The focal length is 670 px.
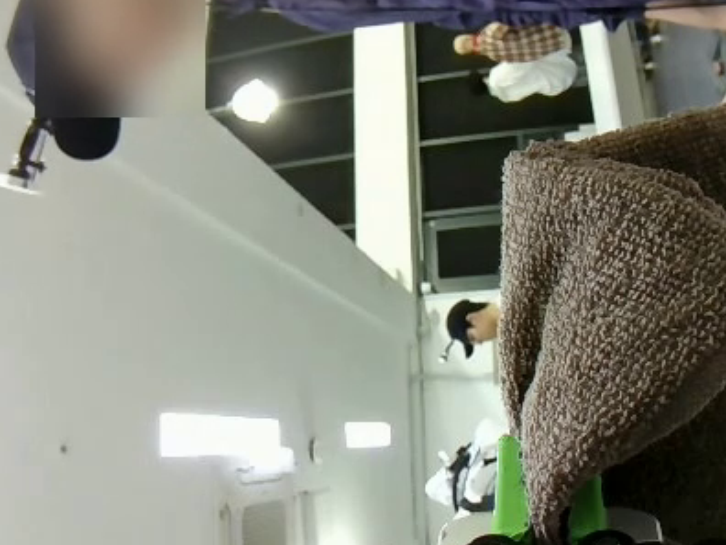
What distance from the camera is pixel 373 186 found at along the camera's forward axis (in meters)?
6.864

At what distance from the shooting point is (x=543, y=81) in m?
5.702

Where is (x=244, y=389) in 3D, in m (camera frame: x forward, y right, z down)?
(3.186, -0.579, 0.566)

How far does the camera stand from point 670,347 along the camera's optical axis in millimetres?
100

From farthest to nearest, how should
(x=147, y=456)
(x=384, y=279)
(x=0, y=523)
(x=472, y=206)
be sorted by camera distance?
(x=472, y=206)
(x=384, y=279)
(x=147, y=456)
(x=0, y=523)

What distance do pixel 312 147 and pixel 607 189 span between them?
23.442 ft

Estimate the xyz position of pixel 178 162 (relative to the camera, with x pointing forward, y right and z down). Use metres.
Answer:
(2.871, -0.820, -0.485)

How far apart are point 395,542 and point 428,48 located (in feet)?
17.348

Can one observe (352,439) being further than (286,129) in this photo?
No

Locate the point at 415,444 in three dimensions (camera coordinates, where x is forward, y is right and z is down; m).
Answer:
(5.889, 0.458, 1.555)

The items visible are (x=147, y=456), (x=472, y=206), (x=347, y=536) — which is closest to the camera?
(x=147, y=456)

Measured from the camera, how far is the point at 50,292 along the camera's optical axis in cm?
202.2

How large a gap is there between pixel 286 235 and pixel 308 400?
98.2 cm

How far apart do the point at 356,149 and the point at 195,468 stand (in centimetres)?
485.8

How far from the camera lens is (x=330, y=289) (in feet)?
14.706

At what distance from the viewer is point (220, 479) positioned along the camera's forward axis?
2866 mm

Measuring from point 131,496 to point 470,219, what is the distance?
509.4 centimetres

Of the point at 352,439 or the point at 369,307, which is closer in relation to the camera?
the point at 352,439

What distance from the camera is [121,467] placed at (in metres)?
2.243

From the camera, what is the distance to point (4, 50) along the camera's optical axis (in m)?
1.842

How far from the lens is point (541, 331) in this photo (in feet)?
0.416

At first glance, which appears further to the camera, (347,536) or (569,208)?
(347,536)

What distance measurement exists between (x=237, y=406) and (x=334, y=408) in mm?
1229
